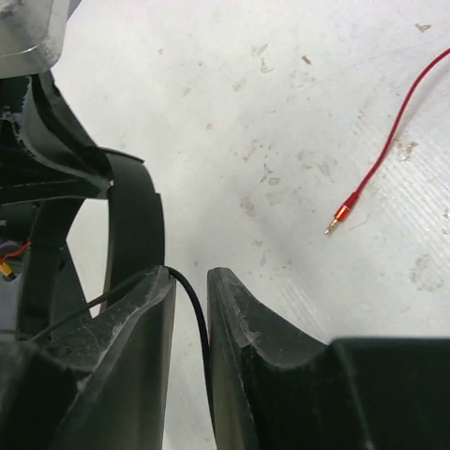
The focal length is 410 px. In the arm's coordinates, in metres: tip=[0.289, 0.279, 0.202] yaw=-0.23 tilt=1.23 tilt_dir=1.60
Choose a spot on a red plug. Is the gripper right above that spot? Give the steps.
Red plug: pixel (348, 205)
Going straight down, the gripper lands at: (347, 306)
Gap right in the picture: about 0.009 m
Gap up in the picture: about 0.075 m
Picture right, in the arm's axes = (cos(yaw), sin(yaw)) = (cos(-0.23), sin(-0.23)) = (0.974, -0.228)
Picture up, in the arm's axes = (-sin(yaw), cos(yaw)) = (0.228, 0.974)
Move = gap right * picture right + gap up * picture up = 0.009 * (0.974, -0.228) + 0.075 * (0.228, 0.974) = (0.026, 0.071) m
New position = tip + move = (0.289, 0.279) + (0.026, 0.071) = (0.315, 0.350) m
Distance to move = sqrt(0.026^2 + 0.071^2) = 0.076 m
Lined up (within 0.02 m)? 0.076 >= 0.02, so no
